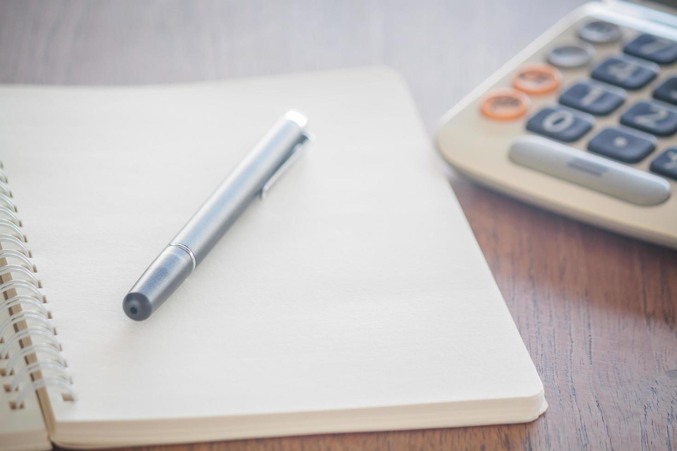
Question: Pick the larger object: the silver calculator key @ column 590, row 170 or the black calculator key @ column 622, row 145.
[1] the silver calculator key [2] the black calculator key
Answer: [1] the silver calculator key

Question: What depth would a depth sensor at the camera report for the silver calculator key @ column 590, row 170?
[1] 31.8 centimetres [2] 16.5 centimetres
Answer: [1] 31.8 centimetres

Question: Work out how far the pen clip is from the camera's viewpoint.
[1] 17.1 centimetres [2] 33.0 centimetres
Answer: [2] 33.0 centimetres

